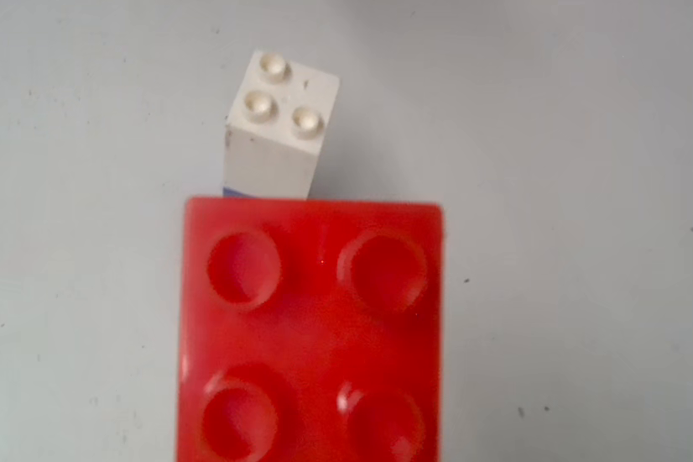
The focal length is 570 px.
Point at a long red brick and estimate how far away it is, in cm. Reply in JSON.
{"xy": [312, 399], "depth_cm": 6.6}
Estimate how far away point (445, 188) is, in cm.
27.2
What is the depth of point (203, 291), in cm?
6.7
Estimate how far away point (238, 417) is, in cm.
6.6
